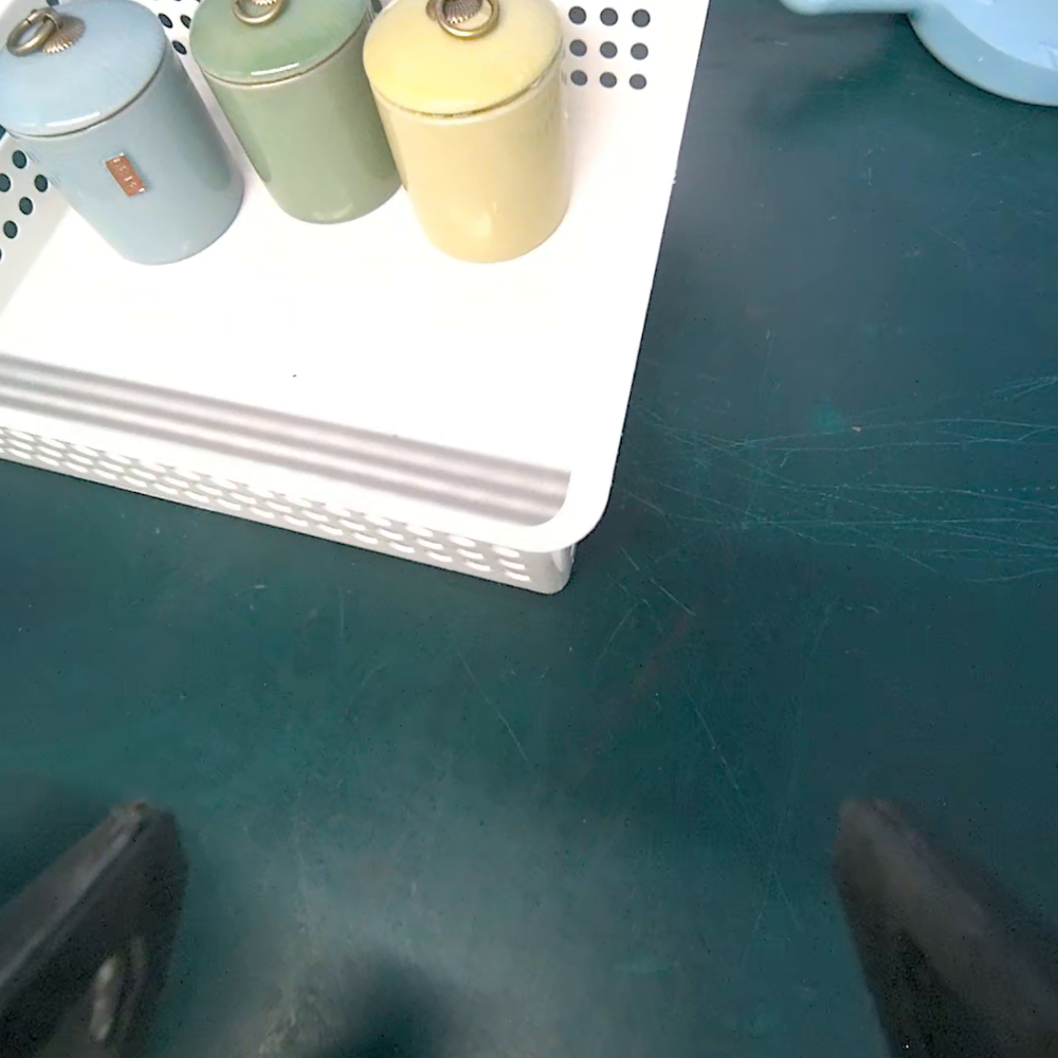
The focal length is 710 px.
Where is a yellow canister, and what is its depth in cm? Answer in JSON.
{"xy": [463, 46], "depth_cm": 27.7}
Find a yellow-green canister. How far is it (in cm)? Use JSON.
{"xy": [279, 28], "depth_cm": 30.0}
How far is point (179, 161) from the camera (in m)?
0.34
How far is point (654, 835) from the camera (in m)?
0.24
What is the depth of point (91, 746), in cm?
27.3
